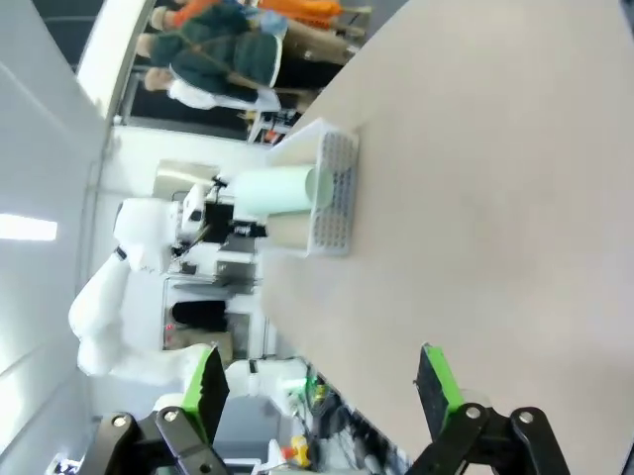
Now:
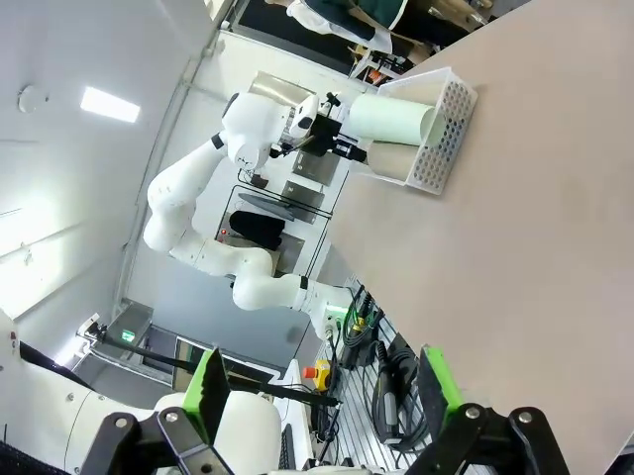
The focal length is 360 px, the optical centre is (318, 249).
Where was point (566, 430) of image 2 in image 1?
out of view
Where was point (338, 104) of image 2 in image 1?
[225, 185]
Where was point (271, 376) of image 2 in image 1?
[253, 465]
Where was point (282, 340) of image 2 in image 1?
[261, 416]
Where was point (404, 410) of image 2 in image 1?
[390, 466]
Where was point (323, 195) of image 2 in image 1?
[255, 264]
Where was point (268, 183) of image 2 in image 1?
[198, 268]
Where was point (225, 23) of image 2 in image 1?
[117, 118]
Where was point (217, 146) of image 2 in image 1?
[123, 257]
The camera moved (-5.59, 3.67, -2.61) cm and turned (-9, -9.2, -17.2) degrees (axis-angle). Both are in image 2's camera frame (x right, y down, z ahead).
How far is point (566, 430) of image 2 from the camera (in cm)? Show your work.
Match in image 1: out of view, so can't triangulate
Depth by eye ≈ 21.1 cm
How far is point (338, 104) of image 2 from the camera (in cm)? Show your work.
Match in image 1: (225, 185)
Lens distortion: too large to triangulate
Depth by eye ≈ 71.5 cm
